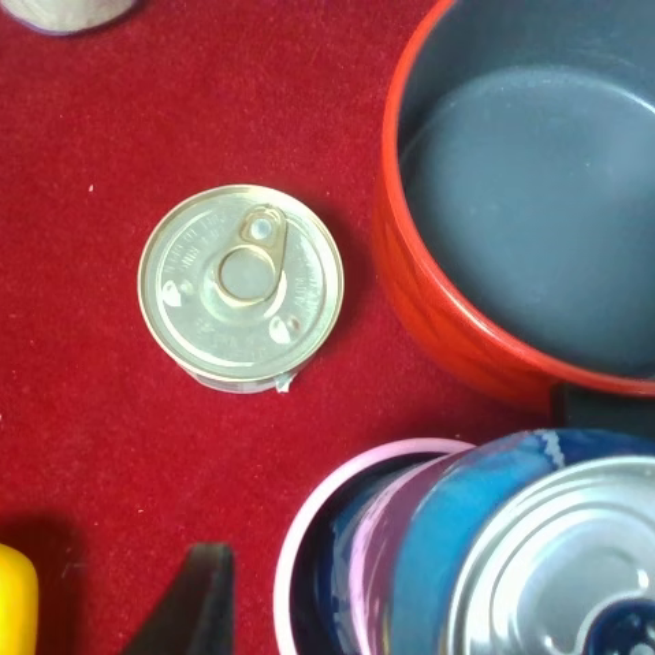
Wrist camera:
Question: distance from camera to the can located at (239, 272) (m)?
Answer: I'd say 0.270 m.

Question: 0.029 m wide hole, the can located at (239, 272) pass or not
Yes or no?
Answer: No

